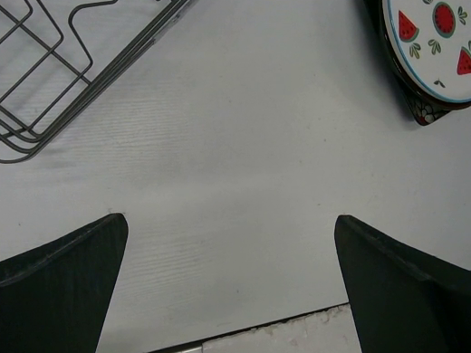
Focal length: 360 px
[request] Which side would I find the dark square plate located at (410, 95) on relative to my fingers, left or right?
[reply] right
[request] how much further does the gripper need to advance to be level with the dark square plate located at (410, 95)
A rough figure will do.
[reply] approx. 25 cm
